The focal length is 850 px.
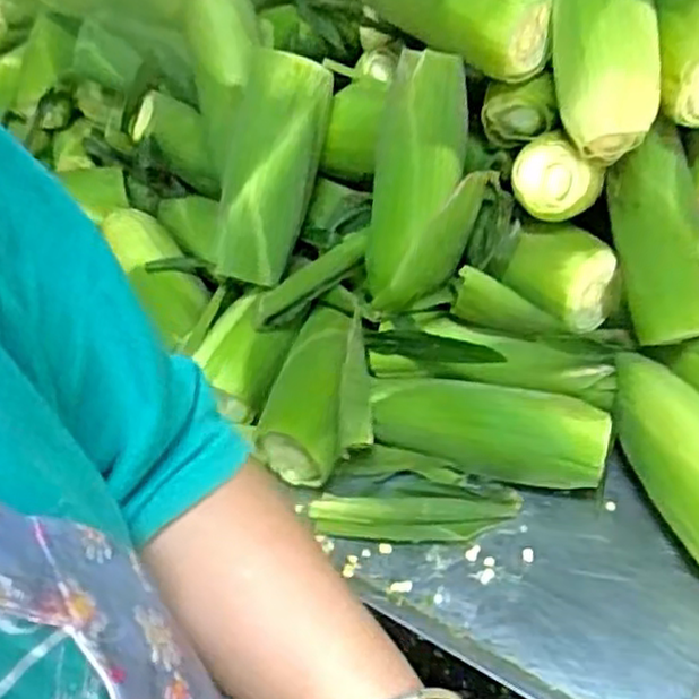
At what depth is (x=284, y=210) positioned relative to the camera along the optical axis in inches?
36.77

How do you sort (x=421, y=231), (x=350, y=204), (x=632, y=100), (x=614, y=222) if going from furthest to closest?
(x=350, y=204) > (x=421, y=231) > (x=614, y=222) > (x=632, y=100)

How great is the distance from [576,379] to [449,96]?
0.817 feet

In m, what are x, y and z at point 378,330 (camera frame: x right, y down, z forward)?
(0.024, -0.014, 0.693)

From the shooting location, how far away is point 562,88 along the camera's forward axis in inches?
23.62

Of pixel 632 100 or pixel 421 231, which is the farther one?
pixel 421 231

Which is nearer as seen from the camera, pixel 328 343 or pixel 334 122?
pixel 328 343

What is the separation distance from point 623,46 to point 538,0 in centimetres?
7.1

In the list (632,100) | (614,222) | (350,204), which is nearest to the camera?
(632,100)

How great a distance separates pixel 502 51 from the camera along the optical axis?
2.184 ft

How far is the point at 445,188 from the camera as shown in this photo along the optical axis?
0.73 m

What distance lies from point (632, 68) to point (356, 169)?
0.31 m

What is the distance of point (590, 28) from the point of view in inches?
24.15

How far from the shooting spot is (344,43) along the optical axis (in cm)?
77.1

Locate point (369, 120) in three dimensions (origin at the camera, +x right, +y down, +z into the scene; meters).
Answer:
(0.019, -0.211, 0.817)

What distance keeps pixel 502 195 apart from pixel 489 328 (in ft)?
0.34

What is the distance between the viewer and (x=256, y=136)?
87.7cm

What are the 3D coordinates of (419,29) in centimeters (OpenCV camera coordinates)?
(5.7, -25.7, 72.0)

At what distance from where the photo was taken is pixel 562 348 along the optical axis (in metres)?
0.66

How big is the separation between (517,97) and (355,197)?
0.21 m

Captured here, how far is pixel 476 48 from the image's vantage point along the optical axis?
2.249ft

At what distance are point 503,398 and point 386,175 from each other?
0.846ft
